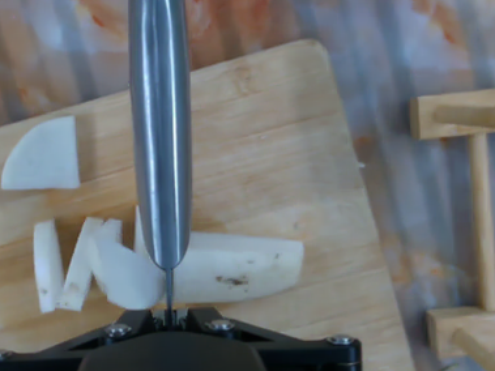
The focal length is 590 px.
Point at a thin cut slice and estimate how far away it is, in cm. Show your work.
Pixel: (235, 267)
Endpoints: (239, 235), (239, 299)
Size in pixels = 299 - 235 = 64 px
Actual size ≈ 3.3 cm
Distance = focal length * actual size / size in pixels = 590 * 3.3 / 64 = 30.4 cm
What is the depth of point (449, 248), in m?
0.31
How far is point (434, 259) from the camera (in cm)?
31.4
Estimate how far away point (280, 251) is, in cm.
28.9
